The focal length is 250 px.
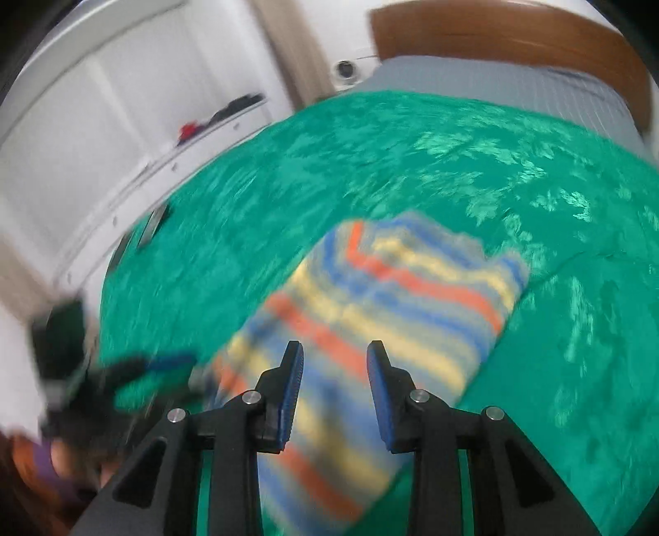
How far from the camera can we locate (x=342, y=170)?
1.346 ft

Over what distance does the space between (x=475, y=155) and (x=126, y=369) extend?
0.55 metres

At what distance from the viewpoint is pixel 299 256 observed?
0.30 m

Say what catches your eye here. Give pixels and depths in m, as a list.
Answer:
- dark remote (150, 227): 0.567 m

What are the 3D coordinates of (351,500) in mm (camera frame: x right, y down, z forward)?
(12, 139, 118)

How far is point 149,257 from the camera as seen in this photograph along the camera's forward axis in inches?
18.41

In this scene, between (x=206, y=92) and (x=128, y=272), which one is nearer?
(x=128, y=272)

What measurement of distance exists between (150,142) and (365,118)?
2.31m

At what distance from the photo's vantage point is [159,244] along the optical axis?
48.9 centimetres

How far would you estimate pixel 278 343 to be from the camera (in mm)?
208

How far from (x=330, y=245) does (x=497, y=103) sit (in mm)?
824

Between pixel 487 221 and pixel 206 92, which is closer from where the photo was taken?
pixel 487 221

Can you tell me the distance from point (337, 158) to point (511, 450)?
499mm

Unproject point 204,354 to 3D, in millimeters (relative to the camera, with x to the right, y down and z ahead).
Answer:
(-140, 78, 244)

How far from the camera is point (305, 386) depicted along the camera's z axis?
17.7 cm

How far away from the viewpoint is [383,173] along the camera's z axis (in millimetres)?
365

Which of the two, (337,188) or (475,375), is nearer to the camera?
(475,375)

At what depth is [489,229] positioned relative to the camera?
237mm
